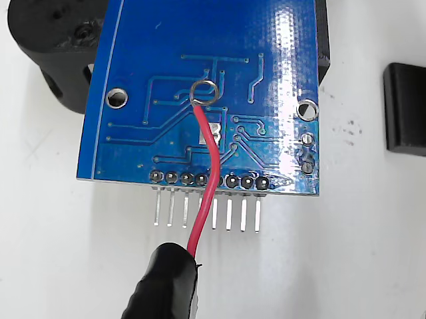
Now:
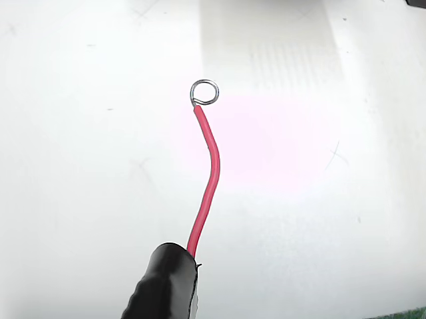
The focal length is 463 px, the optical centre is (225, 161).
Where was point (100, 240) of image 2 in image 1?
out of view
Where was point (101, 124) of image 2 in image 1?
out of view
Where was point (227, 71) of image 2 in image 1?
[115, 261]
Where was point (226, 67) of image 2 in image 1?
[114, 255]
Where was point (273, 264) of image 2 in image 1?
out of view
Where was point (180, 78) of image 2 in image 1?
[63, 262]
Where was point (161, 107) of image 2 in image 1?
[42, 297]
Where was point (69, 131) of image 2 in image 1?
out of view
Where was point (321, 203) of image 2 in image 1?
out of view
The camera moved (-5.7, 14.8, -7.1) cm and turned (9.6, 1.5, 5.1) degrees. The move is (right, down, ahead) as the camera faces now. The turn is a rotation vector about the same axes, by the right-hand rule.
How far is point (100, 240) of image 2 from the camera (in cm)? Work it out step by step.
Match in image 1: out of view, so can't triangulate
Depth by eye ≈ 23.4 cm
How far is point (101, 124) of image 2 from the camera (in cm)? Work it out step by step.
Match in image 1: out of view, so can't triangulate
Depth by eye ≈ 26.4 cm
